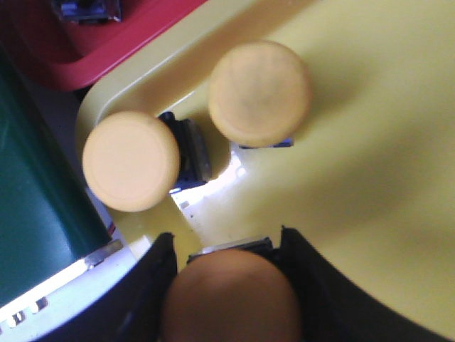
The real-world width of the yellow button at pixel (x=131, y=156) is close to 0.038 m.
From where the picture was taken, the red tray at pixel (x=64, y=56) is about 0.203 m away.
